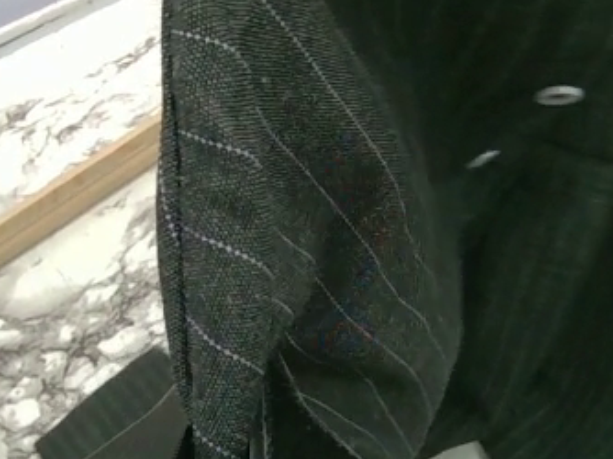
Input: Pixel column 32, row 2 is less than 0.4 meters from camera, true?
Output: Nope
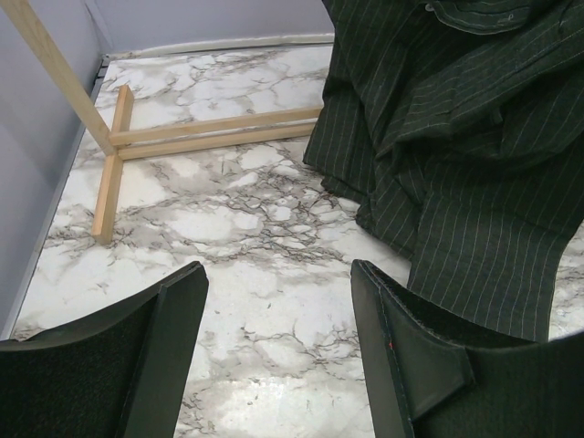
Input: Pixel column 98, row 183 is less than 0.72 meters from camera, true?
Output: Yep
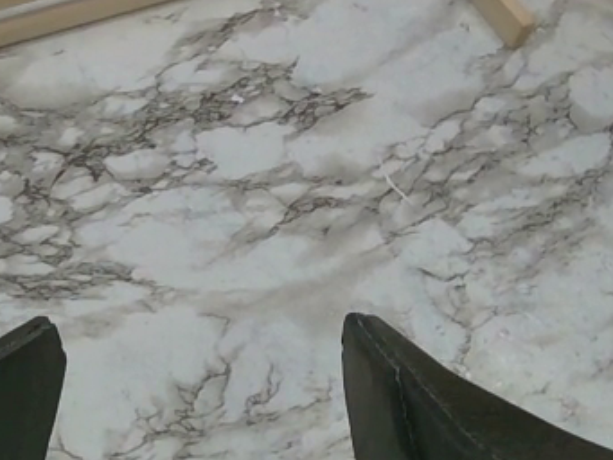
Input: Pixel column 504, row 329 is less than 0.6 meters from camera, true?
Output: Yep
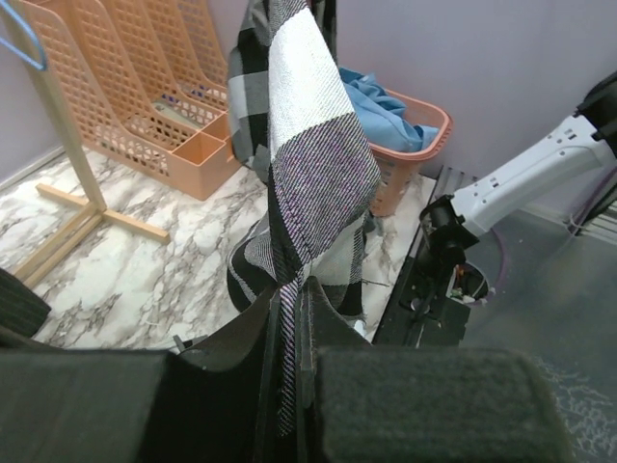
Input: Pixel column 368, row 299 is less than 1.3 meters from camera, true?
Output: Yep
